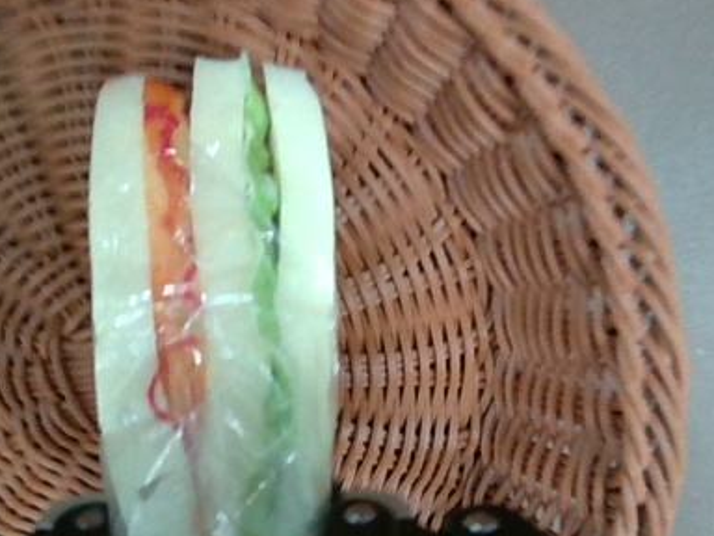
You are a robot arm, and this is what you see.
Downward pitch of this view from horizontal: 78 deg
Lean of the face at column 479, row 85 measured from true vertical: 29 deg
